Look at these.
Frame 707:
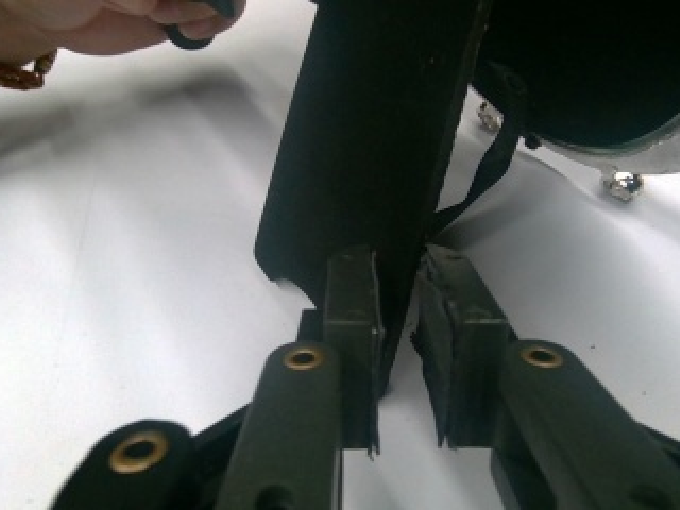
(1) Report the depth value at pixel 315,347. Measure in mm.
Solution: Approximately 73 mm.
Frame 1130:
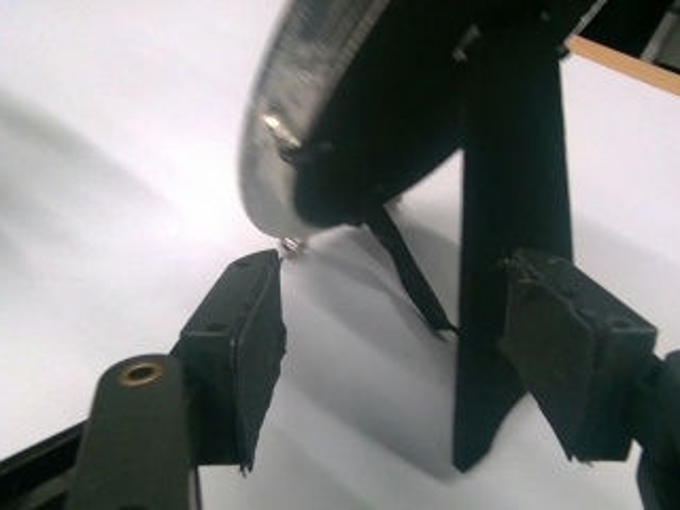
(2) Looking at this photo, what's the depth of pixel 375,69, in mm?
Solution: Approximately 118 mm.
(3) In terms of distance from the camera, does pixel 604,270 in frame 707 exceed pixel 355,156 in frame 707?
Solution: Yes.
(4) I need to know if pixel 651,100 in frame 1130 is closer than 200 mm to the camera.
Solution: No.
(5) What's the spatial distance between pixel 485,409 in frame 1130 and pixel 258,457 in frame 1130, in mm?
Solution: Approximately 73 mm.
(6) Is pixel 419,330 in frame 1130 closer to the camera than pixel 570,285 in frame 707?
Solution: No.
